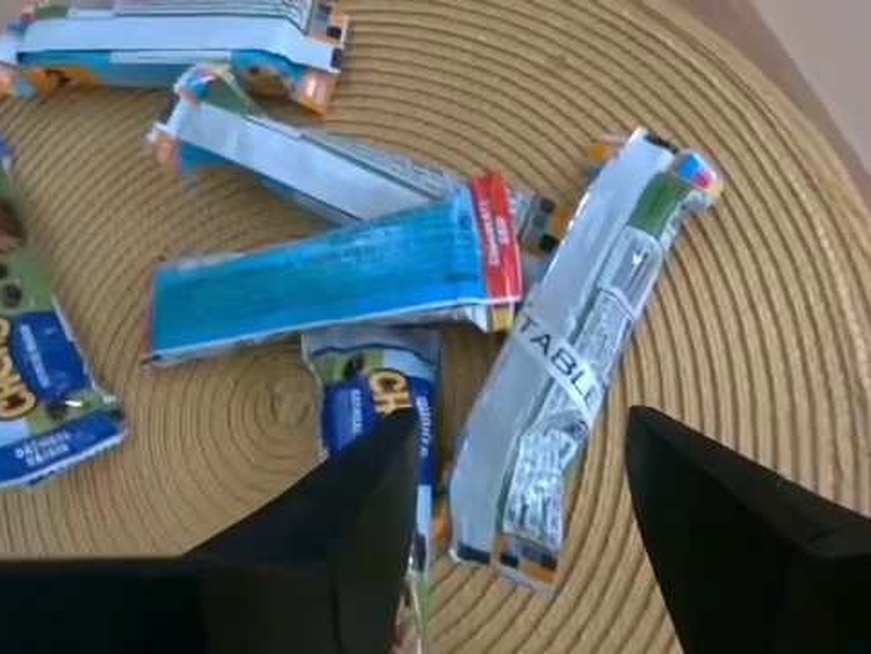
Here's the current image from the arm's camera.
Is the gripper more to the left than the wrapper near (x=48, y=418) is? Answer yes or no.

no

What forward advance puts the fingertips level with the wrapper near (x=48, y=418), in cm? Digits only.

6.3

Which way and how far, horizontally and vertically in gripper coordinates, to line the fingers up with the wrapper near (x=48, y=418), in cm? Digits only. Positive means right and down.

(-14.0, 3.4)

